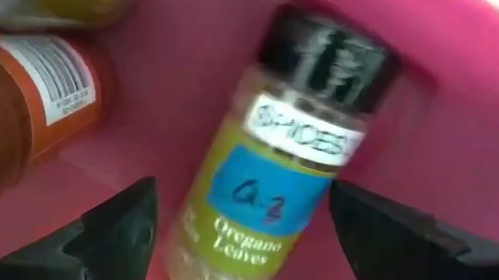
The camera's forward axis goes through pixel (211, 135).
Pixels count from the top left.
Query: Could you work out the 3D offset from the gripper's fingertips to the small black-capped spice bottle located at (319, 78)? Three numbers please, in centimeters, along the camera axes: x right, y up, z backward.
Result: [1.8, 3.5, 1.8]
